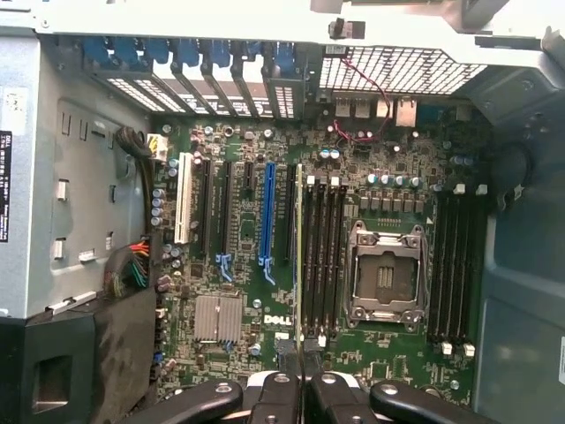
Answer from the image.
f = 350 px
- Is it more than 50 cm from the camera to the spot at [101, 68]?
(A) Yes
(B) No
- (B) No
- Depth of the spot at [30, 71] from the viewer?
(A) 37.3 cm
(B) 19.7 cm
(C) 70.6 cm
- (B) 19.7 cm
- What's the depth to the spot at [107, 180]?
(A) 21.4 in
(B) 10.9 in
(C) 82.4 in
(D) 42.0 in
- (B) 10.9 in
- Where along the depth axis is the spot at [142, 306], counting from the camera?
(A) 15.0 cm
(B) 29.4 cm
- (B) 29.4 cm
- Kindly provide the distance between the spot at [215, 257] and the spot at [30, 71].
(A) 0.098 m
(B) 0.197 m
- (B) 0.197 m
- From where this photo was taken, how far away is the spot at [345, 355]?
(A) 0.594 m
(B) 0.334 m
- (B) 0.334 m
